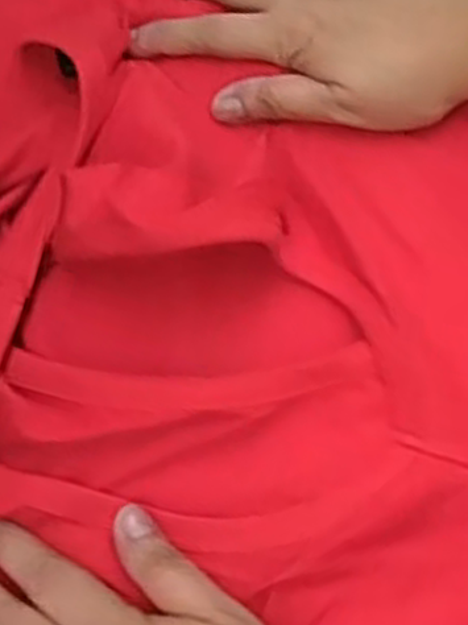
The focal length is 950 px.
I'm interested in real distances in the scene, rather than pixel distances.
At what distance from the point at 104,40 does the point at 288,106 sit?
0.304ft

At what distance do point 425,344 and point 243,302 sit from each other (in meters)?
0.086

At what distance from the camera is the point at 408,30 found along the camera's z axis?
41.9 centimetres

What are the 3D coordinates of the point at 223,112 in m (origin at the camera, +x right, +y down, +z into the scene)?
(-0.006, -0.098, 0.462)

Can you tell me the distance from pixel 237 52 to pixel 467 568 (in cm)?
26.1

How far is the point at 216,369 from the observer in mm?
442

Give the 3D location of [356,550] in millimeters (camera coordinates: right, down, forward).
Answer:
(53, 101, 420)

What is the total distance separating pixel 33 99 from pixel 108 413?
159mm

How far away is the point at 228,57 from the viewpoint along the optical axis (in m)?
0.465

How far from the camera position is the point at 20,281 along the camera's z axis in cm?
42.8

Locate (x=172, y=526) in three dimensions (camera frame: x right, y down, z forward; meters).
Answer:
(-0.026, 0.092, 0.438)

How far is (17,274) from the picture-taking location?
1.402ft

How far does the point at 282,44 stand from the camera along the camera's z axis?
0.449 m

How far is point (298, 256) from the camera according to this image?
447 mm

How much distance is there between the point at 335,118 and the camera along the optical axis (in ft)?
1.456

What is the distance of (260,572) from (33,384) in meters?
0.128

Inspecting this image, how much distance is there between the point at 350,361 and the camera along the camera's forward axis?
43.5 centimetres

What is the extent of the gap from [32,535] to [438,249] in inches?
8.65
